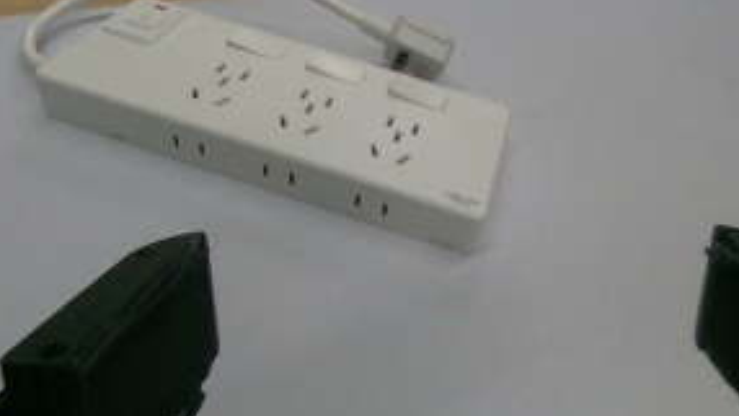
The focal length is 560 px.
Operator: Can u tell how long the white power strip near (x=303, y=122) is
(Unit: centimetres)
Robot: About 21.2 cm.
